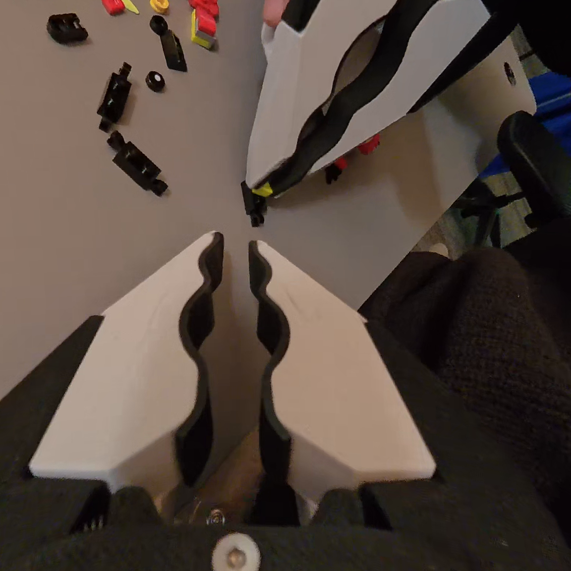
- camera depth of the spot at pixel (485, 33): 0.16 m
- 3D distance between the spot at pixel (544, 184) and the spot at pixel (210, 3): 0.30 m
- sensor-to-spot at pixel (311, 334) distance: 0.09 m
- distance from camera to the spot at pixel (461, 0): 0.14 m
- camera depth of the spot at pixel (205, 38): 0.19 m
